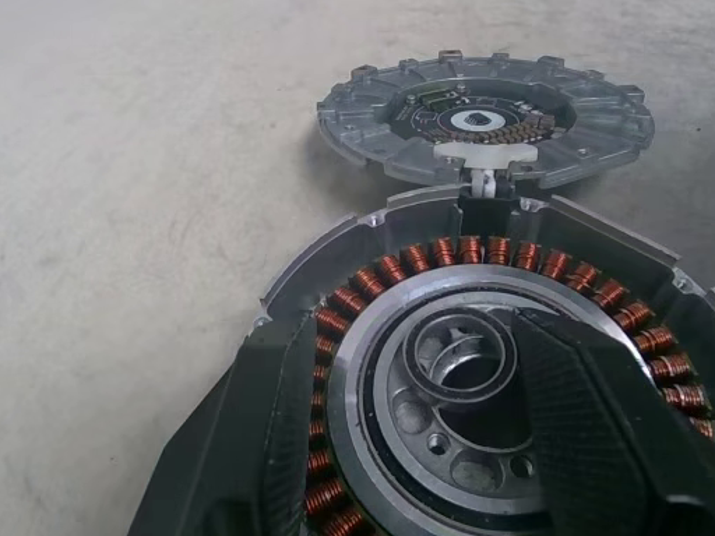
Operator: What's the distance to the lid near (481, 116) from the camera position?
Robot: about 0.156 m
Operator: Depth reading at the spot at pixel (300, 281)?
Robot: about 0.126 m
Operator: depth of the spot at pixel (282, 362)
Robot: about 0.077 m
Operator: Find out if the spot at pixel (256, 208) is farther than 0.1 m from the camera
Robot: yes
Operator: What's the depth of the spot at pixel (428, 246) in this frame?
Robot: about 0.127 m
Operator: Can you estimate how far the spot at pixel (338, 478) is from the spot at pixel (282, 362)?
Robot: about 0.031 m
